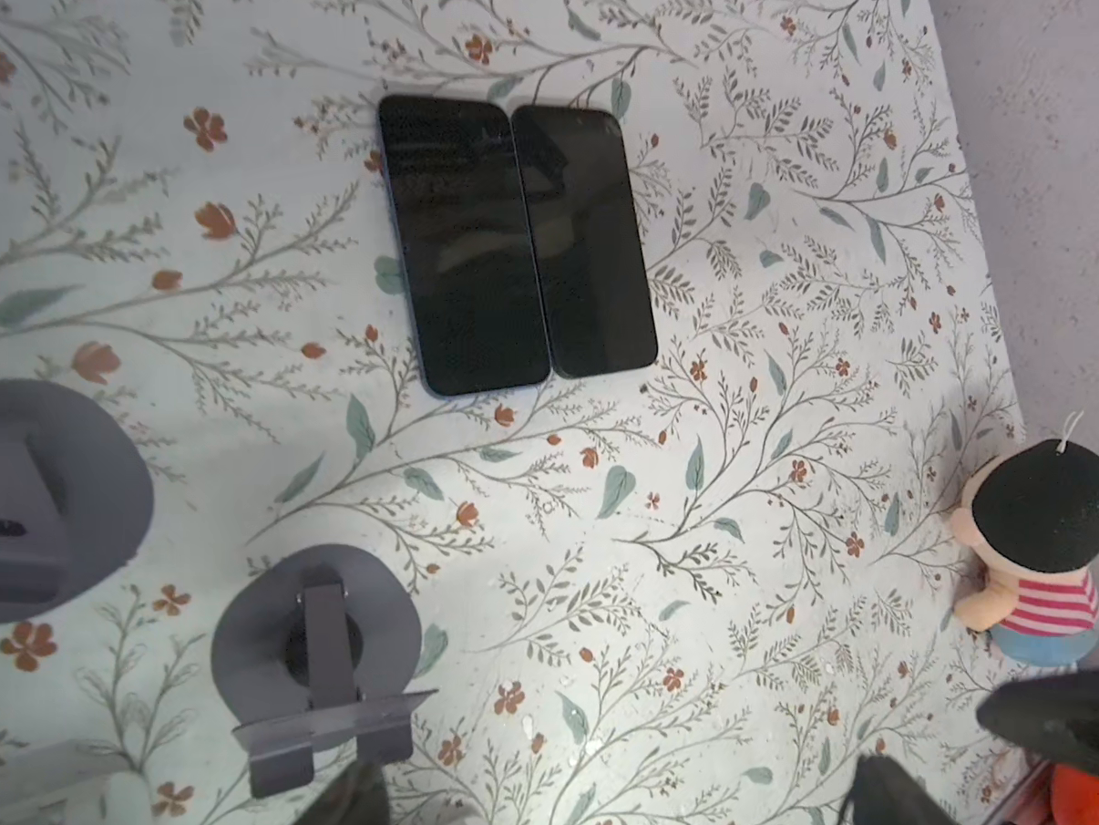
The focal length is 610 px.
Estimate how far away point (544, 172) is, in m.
0.348
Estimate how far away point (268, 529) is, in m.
0.278
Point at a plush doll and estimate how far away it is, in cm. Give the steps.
Position in the image: (1040, 507)
Edges: (1009, 656), (1051, 440)
Span in pixels = √((1051 - 1009)² + (656 - 440)²) = 220 px
Physical span ≈ 17.2 cm
Depth = focal length × physical span / span in pixels = 610 × 17.2 / 220 = 47.7 cm
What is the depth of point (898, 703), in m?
0.477
